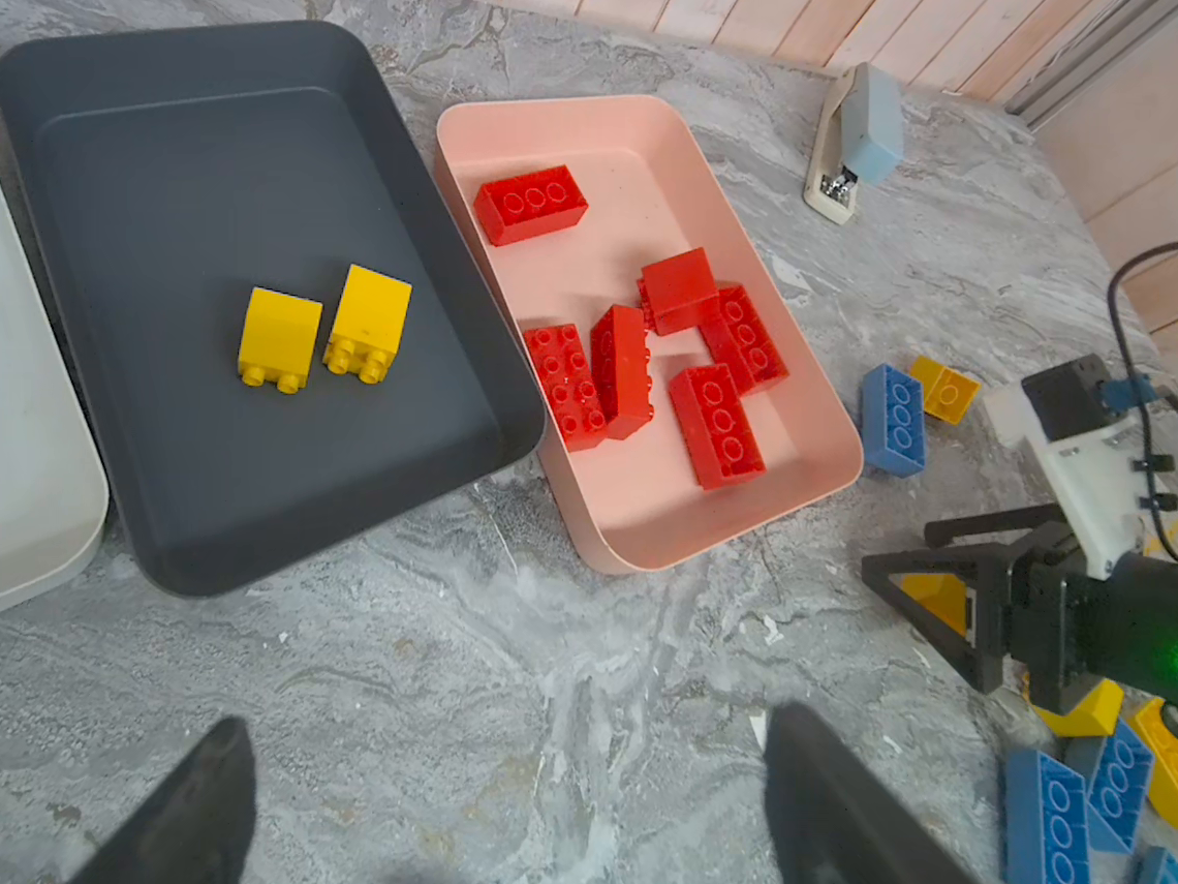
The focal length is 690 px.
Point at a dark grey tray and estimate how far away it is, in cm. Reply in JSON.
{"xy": [217, 158], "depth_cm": 38.7}
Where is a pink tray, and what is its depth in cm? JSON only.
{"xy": [645, 520], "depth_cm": 37.9}
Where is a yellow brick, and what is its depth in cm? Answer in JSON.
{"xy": [369, 322], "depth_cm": 33.5}
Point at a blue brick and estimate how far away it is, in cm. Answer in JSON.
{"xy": [1044, 787], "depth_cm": 36.6}
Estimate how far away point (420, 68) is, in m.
0.473
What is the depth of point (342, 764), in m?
0.284
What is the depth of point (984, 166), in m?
0.679
